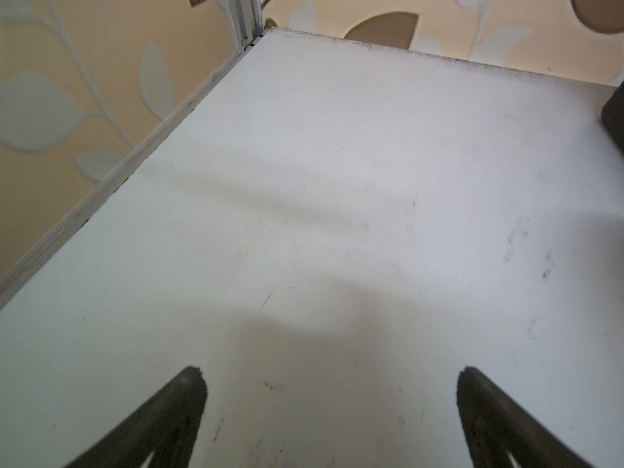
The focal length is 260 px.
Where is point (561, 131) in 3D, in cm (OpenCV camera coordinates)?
(24.6, -9.5, 23.7)

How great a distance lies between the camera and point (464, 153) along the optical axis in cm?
22.5

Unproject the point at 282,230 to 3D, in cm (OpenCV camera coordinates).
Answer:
(-2.0, -0.2, 18.9)

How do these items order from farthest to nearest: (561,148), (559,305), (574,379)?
(561,148) → (559,305) → (574,379)

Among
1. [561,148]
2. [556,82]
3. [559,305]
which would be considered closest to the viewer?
[559,305]

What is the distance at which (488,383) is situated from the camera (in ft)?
0.258

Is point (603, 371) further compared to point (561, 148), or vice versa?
point (561, 148)

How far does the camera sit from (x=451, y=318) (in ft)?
0.491

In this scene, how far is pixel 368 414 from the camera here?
12.8cm

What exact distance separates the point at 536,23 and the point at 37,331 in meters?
0.523

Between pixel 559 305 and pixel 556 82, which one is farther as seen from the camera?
pixel 556 82

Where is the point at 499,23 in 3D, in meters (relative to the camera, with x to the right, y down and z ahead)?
(0.230, -0.240, 0.299)

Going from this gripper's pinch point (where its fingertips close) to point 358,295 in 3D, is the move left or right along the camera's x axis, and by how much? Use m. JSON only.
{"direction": "right", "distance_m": 0.022}

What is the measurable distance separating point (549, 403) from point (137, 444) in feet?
0.583

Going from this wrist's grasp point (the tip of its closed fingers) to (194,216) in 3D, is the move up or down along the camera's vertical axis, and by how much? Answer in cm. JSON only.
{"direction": "up", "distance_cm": 6.2}

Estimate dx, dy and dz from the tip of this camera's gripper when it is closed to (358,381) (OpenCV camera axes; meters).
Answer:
(0.017, 0.023, 0.041)

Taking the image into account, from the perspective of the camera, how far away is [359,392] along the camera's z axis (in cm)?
13.4

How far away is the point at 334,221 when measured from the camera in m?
0.191

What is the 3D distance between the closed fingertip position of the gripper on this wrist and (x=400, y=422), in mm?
60

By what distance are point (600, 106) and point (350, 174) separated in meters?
0.295

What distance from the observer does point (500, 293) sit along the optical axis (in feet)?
0.513

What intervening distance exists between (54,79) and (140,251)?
0.524 feet

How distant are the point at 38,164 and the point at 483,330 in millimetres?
346

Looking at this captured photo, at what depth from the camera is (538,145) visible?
0.748ft

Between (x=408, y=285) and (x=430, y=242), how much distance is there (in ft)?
0.120

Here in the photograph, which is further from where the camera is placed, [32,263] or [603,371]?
[32,263]

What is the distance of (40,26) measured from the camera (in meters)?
0.210
